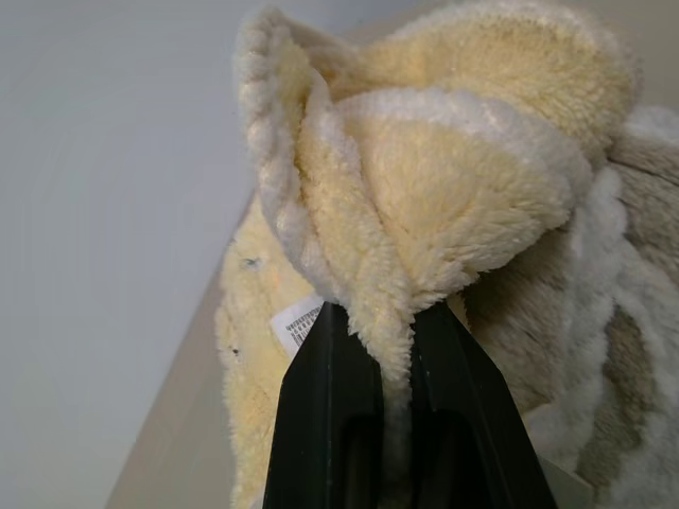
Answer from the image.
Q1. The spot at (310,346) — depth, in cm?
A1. The depth is 6.7cm.

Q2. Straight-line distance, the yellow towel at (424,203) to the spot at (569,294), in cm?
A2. They're about 3.9cm apart.

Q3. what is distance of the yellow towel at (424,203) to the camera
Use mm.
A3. Around 75mm.

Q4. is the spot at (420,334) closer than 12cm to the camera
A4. Yes.

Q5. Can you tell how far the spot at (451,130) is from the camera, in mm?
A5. It's about 78mm away.

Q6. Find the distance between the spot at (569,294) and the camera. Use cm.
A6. Around 8.7cm.

